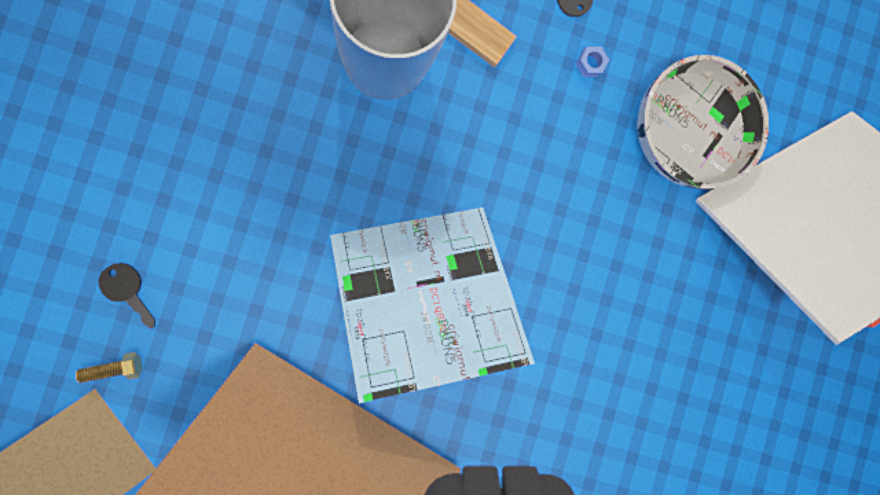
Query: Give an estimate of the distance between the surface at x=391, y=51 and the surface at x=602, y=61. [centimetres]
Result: 13.0 cm
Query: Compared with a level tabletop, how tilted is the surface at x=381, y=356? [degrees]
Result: 30°
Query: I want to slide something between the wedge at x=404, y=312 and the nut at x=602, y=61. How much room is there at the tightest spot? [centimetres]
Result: 10.5 cm
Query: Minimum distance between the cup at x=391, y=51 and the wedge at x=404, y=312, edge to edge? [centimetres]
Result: 7.3 cm
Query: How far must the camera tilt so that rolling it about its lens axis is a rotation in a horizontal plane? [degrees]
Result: 8°
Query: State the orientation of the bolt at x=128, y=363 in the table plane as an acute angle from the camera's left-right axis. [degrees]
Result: 10°
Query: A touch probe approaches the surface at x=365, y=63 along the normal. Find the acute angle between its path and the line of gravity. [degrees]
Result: 89°
